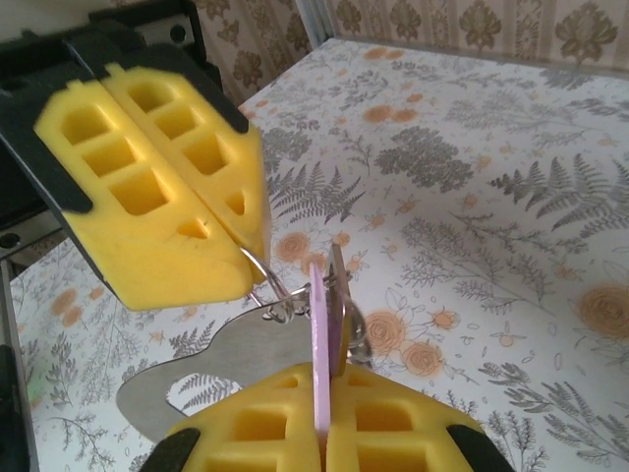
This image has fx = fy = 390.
Let me know the depth of point 371,429. Give it in centimetres. -> 7.3 centimetres
Point 567,140 vs point 290,418: is the first one nearer the camera? Reply YES or NO. -> NO
Which one is closer to the lens, point 418,319 or point 190,206, in this image? -> point 190,206
i need the depth for point 345,84
Give it in centimetres. -> 62.1 centimetres
What's the distance from my viewpoint to point 230,65 (centimetres)? -> 73.4 centimetres
If you measured straight from point 190,206 to point 371,429 with a ruler, what would you get (centimetres)? -> 6.0 centimetres
